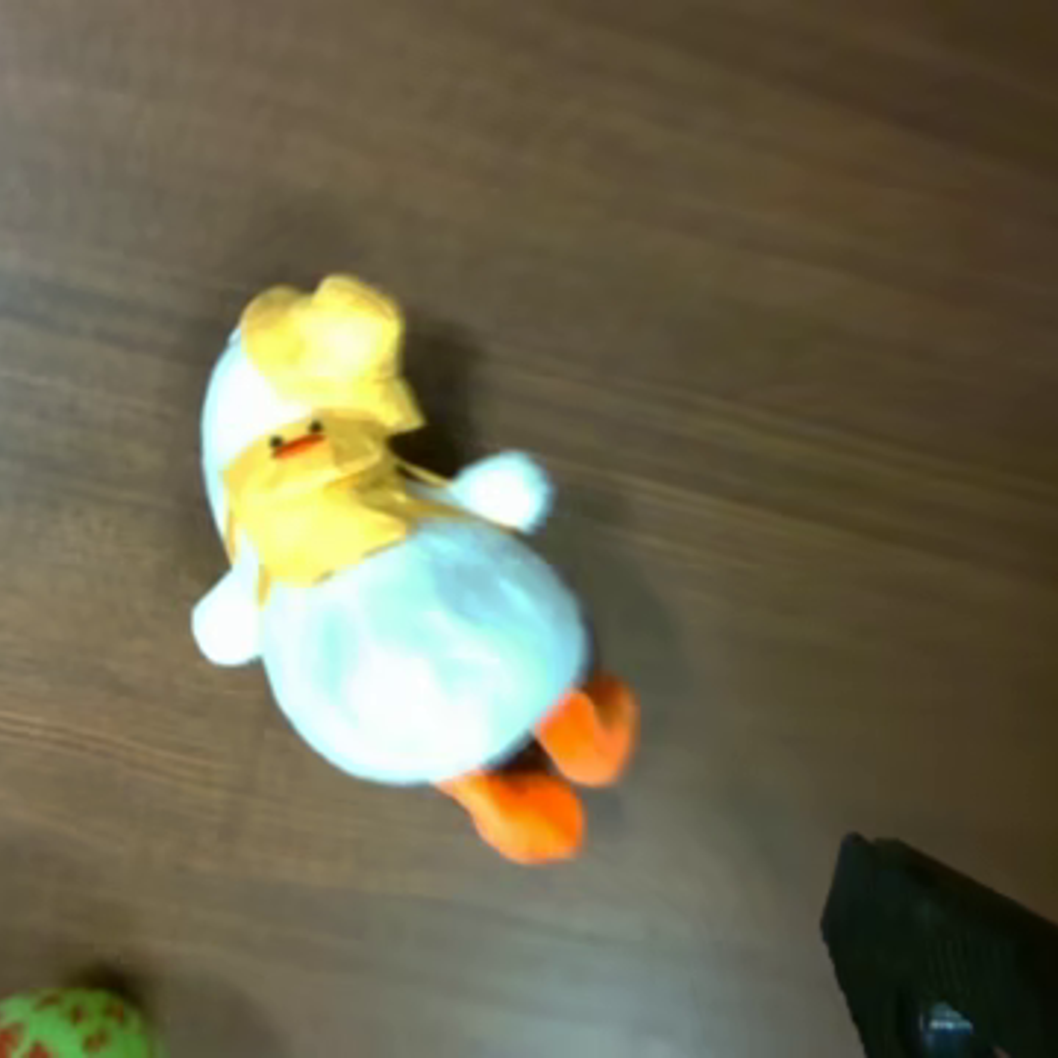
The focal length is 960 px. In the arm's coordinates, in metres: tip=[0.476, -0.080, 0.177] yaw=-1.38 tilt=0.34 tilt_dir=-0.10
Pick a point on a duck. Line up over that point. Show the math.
Duck: at (395, 603)
Going straight down, the gripper lands at: (344, 628)
Offset right in the picture ≈ 0.011 m
Offset up in the picture ≈ 0.006 m
Picture right, in the arm's axes = (cos(yaw), sin(yaw)) = (cos(-1.38), sin(-1.38)) = (0.190, -0.982)
Picture up, in the arm's axes = (-sin(yaw), cos(yaw)) = (0.982, 0.190)
Move = offset right × picture right + offset up × picture up = 0.011 × (0.190, -0.982) + 0.006 × (0.982, 0.190) = (0.008, -0.010) m
Target = tip + move = (0.476, -0.080) + (0.008, -0.010) = (0.484, -0.090) m
Length of the move = √(0.008² + (-0.010)²) = 0.013 m
Lined up before the move (within 0.02 m)? 0.013 < 0.02, so yes
